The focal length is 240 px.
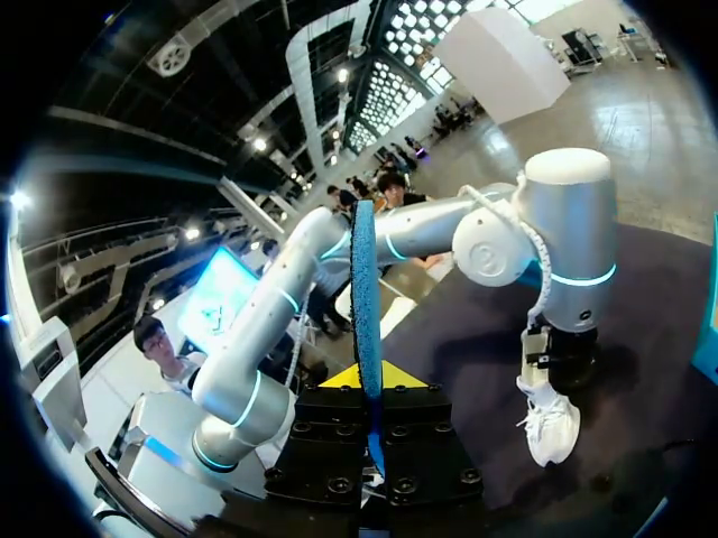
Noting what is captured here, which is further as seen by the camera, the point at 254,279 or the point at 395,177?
the point at 254,279

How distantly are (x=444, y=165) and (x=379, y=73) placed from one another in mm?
3954

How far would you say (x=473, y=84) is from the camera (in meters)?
4.071

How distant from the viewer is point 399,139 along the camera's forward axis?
22.000 feet

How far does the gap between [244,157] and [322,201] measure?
2911 millimetres

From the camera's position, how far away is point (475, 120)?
5.783 m

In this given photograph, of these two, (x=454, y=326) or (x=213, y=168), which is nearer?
(x=454, y=326)

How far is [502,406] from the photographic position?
44.1cm

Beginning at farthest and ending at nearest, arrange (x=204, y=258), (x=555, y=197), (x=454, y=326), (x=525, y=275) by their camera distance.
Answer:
(x=204, y=258), (x=454, y=326), (x=525, y=275), (x=555, y=197)

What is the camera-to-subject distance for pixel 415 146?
6.761 m

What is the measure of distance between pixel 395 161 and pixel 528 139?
457.8 cm

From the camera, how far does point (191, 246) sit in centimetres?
563.1

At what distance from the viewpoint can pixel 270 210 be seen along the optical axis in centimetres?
715.9

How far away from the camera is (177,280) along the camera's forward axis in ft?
17.300

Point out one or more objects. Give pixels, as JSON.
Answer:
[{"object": "sneaker", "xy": [550, 426]}, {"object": "insole", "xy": [365, 291]}]

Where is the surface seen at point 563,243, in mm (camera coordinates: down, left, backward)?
(-29, -170, -161)

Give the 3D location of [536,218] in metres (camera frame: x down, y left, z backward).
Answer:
(-0.054, -0.152, -0.180)

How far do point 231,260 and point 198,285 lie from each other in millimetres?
441
